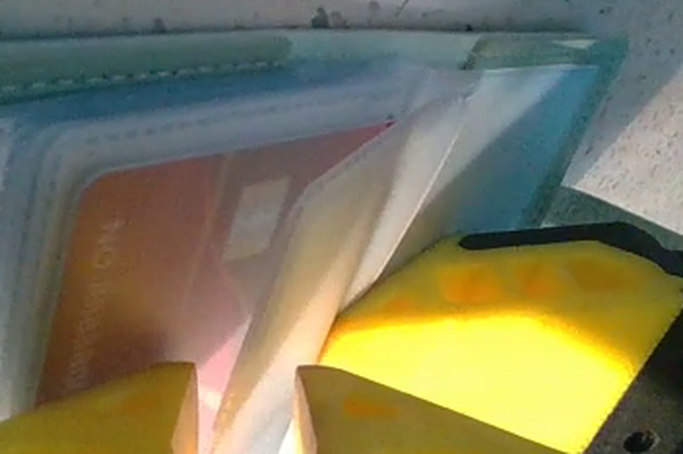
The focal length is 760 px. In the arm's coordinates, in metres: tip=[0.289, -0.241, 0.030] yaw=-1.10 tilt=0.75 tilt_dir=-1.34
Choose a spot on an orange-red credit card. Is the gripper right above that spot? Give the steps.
Orange-red credit card: pixel (177, 264)
Going straight down, the gripper lands at: (204, 364)
Error right in the image ~ -0.004 m
Error up in the image ~ 0.021 m
Image right, in the arm's axes = (cos(yaw), sin(yaw)) = (cos(-1.10), sin(-1.10)) = (0.454, -0.891)
Image up, in the arm's axes = (-sin(yaw), cos(yaw)) = (0.891, 0.454)
Move = error right * image right + error up * image up = -0.004 * (0.454, -0.891) + 0.021 * (0.891, 0.454) = (0.017, 0.013) m
Target = tip + move = (0.289, -0.241) + (0.017, 0.013) = (0.306, -0.228) m
Distance to move = sqrt(0.017**2 + 0.013**2) = 0.021 m
Lined up (within 0.02 m)? 0.021 >= 0.02, so no
